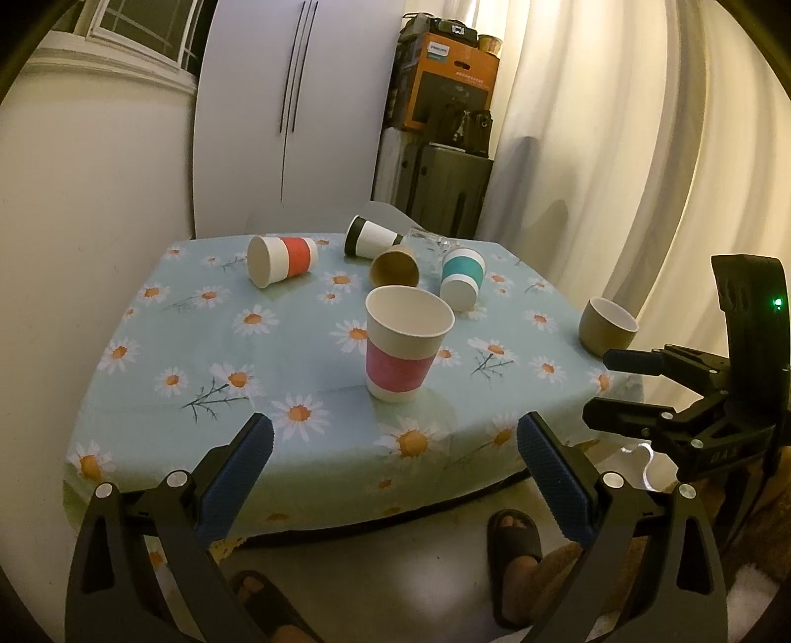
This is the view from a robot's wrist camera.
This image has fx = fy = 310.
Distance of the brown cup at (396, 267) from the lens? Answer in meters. ~0.434 m
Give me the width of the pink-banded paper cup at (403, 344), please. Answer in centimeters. ~6.1 cm
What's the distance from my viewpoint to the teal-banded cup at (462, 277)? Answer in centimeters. ~41.3 cm
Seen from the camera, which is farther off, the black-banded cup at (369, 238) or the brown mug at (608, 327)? the black-banded cup
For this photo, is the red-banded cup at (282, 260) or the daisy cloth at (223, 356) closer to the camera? the daisy cloth
